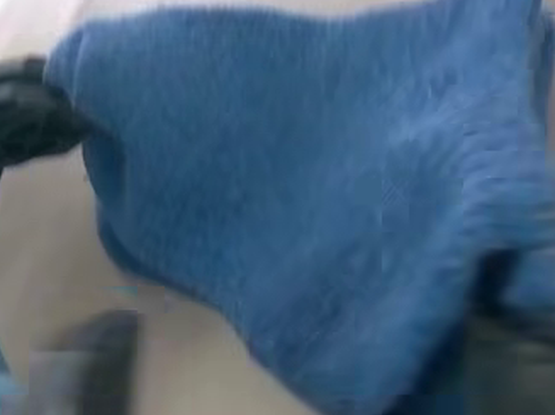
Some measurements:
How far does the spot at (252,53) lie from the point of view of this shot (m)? 0.176 m
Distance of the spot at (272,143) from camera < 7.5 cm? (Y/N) N
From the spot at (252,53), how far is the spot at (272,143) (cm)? 2.5 cm
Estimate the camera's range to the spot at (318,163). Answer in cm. 15.8 cm
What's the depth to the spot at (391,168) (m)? 0.130 m
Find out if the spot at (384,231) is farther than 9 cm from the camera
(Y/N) Y
